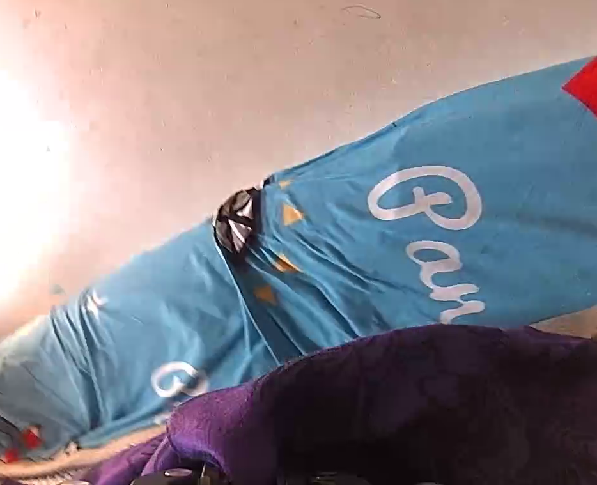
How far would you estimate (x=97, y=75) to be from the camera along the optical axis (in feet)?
1.544

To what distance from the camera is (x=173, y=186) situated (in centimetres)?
50.2

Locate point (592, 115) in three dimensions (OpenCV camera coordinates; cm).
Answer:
(21.8, -10.5, 29.9)

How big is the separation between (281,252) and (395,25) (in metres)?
0.229

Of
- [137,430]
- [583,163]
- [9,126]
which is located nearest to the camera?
[583,163]

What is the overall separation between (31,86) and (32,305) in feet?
1.076

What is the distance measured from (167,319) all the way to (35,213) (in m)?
0.272

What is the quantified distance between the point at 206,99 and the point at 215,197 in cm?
10.5

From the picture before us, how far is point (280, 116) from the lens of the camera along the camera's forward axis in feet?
1.471

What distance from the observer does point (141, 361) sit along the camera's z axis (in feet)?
1.552

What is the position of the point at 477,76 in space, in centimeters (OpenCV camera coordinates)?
(16.0, -15.3, 38.8)

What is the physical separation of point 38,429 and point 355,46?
2.067 ft

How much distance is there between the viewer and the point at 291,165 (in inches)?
18.26

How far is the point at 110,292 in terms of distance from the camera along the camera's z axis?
48.7 centimetres

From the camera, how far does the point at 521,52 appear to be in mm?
368

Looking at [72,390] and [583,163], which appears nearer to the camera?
[583,163]

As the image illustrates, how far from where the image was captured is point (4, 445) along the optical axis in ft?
2.001

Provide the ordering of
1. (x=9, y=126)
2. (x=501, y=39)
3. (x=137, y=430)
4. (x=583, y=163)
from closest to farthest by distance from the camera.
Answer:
(x=583, y=163) → (x=501, y=39) → (x=137, y=430) → (x=9, y=126)

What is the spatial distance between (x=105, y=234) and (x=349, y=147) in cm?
31.9

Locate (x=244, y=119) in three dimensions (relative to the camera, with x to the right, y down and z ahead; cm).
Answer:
(-5.0, -12.3, 45.8)

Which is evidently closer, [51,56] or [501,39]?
[501,39]

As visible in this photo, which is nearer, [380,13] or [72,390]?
[380,13]

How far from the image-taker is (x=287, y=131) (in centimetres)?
45.3
